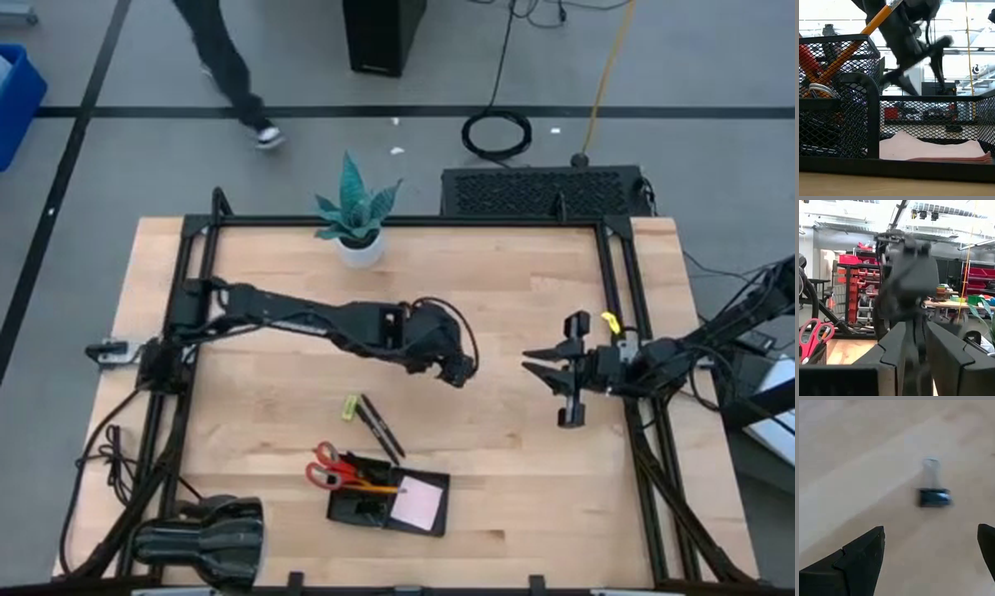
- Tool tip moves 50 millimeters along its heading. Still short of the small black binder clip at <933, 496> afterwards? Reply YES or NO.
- YES
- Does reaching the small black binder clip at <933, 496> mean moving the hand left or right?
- right
